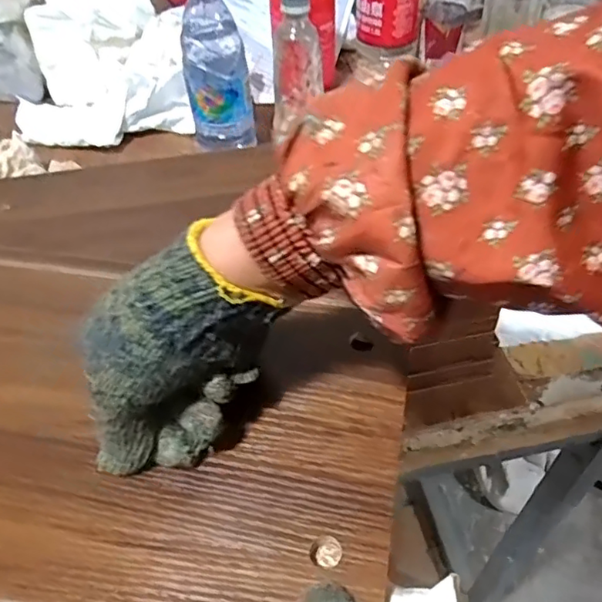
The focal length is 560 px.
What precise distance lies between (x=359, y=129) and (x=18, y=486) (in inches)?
9.06

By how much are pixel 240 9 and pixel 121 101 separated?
11.05 inches

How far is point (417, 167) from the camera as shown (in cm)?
20.7

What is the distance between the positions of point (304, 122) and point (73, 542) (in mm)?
209

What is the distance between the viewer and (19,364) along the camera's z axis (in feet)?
1.09

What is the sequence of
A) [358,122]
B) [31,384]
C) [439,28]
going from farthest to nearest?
[439,28], [31,384], [358,122]

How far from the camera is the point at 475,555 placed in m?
1.16

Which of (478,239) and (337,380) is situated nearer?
(478,239)

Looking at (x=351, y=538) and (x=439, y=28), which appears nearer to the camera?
(x=351, y=538)

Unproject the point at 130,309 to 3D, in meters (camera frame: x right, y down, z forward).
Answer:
(-0.070, 0.005, 0.240)

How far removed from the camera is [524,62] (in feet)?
0.62

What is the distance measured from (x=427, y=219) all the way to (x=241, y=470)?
0.505 feet

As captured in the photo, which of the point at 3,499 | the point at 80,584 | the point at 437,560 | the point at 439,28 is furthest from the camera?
the point at 437,560

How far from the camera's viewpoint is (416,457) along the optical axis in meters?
0.44

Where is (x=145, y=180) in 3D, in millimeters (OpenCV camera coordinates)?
(-123, -94, 478)

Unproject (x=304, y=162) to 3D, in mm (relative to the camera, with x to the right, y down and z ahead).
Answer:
(2, -49, 209)

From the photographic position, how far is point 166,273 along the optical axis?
0.24 m

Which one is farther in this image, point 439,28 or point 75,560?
point 439,28

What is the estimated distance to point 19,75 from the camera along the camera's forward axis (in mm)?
790

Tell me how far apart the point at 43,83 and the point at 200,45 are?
0.969 ft

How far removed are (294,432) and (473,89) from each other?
0.18 metres

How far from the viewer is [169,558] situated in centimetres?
24.7

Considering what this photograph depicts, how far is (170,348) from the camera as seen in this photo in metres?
0.24
